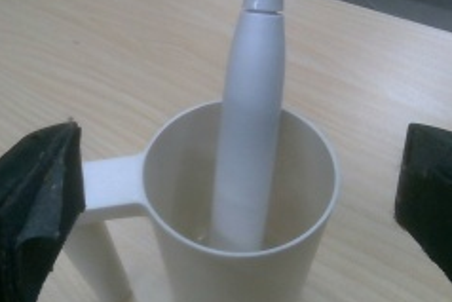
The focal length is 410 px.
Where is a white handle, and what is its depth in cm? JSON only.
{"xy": [113, 177], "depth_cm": 15.6}
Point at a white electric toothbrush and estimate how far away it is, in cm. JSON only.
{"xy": [255, 69], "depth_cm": 15.5}
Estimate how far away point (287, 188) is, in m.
0.20
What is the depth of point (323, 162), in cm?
16.6
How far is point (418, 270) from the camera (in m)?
0.23
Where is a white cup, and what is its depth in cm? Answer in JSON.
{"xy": [236, 289], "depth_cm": 15.4}
